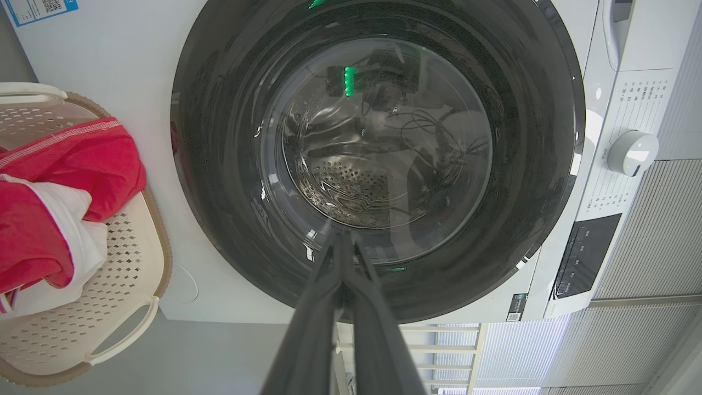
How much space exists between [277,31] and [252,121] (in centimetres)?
9.8

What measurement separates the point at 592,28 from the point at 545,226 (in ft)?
0.684

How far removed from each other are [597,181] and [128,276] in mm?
631

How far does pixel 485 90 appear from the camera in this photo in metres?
0.271

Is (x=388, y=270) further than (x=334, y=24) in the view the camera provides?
Yes

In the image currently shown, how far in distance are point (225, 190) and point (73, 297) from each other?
0.764ft

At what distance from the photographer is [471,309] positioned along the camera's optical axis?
42.2 cm

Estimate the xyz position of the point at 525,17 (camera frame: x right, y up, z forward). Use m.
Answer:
(0.156, 0.154, 0.228)

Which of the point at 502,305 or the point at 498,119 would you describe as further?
the point at 502,305

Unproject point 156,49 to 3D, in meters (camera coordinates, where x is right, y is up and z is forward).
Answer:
(-0.207, 0.152, 0.278)

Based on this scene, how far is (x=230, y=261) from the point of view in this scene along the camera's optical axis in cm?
35.7

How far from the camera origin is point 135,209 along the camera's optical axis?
354 millimetres

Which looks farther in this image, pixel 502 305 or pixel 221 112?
pixel 502 305

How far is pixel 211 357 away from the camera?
65.9cm

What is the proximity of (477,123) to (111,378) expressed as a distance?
2.145ft

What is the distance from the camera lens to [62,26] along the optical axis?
0.899ft

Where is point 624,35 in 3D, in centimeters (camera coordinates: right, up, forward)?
(27.2, 15.3, 24.5)

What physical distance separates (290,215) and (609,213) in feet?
1.407

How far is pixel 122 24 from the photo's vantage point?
269mm

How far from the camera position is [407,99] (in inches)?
11.88

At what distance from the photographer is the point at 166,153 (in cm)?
33.3
